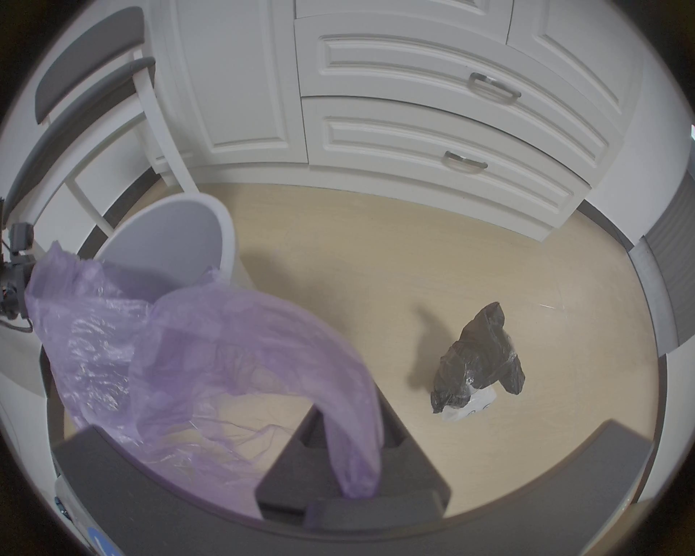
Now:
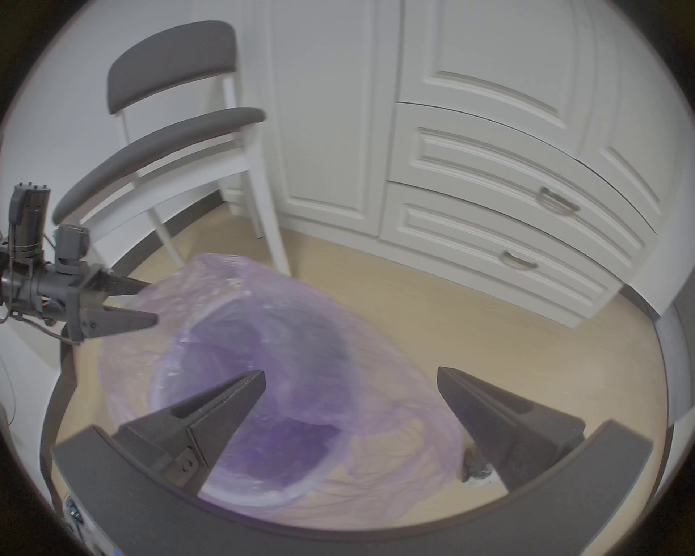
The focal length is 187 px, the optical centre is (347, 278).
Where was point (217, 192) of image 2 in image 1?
[150, 169]
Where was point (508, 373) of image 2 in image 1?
[472, 284]
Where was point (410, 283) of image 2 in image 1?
[349, 206]
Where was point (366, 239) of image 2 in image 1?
[296, 169]
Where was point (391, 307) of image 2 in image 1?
[328, 231]
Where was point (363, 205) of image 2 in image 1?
[284, 131]
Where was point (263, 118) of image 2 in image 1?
[152, 63]
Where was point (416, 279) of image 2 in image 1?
[357, 201]
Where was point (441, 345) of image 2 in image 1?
[388, 261]
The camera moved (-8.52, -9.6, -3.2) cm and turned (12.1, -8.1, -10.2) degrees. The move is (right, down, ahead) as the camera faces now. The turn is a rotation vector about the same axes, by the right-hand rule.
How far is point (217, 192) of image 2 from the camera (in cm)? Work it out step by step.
In image 1: (150, 169)
Lens distortion: too large to triangulate
Estimated depth ≈ 90.6 cm
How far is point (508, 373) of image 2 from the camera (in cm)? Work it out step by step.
In image 1: (472, 284)
Lens distortion: too large to triangulate
Estimated depth ≈ 34.8 cm
